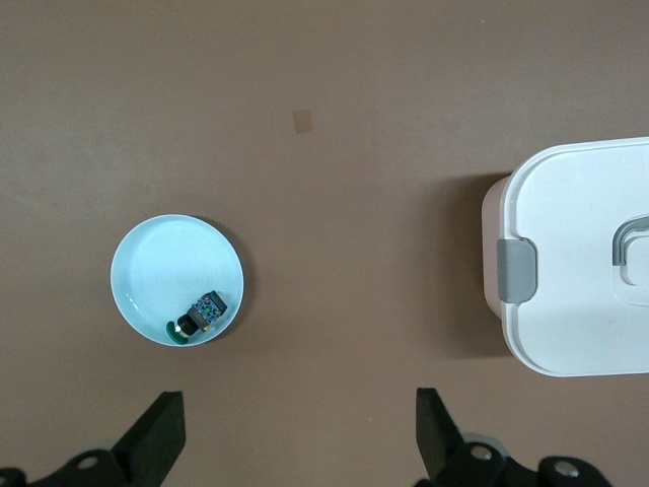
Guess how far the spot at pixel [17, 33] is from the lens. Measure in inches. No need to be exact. 21 in, roughly.
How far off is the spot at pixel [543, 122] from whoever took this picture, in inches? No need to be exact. That's 20 in.
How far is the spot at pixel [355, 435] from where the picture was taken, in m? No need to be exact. I'd say 0.58 m.
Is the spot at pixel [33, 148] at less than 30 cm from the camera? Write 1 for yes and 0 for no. 0
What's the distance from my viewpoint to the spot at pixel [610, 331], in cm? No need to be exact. The spot at pixel [610, 331] sits about 39 cm away.
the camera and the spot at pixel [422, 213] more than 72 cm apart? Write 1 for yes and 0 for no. 0
